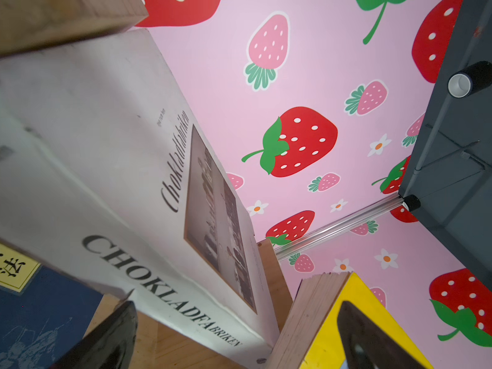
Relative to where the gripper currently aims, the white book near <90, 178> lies five centimetres to the left and six centimetres up.
